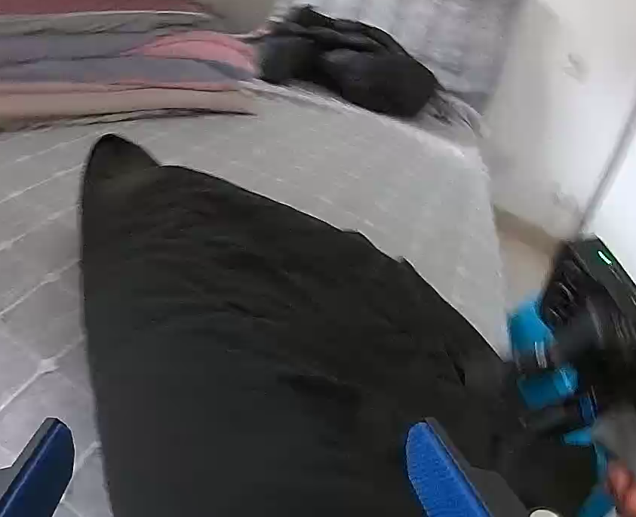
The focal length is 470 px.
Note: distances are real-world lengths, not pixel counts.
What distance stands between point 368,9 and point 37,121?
1.525 metres

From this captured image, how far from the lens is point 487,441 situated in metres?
0.297

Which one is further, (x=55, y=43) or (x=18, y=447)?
(x=55, y=43)

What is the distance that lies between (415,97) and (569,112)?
901 millimetres

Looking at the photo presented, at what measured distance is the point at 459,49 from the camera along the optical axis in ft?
5.649

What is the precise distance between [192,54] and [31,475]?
886 millimetres

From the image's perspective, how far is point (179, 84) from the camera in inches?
32.27

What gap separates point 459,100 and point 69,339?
5.837ft

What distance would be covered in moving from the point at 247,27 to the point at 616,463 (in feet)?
3.266

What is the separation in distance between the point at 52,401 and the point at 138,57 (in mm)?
690

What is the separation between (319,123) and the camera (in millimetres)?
1034

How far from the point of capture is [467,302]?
53.9 cm

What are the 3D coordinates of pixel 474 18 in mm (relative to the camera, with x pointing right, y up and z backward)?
(665, 970, -1648)

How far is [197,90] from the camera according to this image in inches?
33.50

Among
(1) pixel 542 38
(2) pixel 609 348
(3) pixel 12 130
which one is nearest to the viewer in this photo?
(2) pixel 609 348

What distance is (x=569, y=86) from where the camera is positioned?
5.526 feet

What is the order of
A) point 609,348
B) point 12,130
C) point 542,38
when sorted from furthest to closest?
point 542,38
point 12,130
point 609,348

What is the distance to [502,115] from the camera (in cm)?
182.8

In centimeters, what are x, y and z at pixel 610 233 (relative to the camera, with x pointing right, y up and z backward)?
(121.0, 12.9, -164.5)

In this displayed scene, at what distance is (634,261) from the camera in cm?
144.8

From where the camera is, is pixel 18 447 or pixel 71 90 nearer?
pixel 18 447

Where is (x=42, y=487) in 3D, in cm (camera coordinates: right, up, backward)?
(-5.8, -4.9, -7.9)
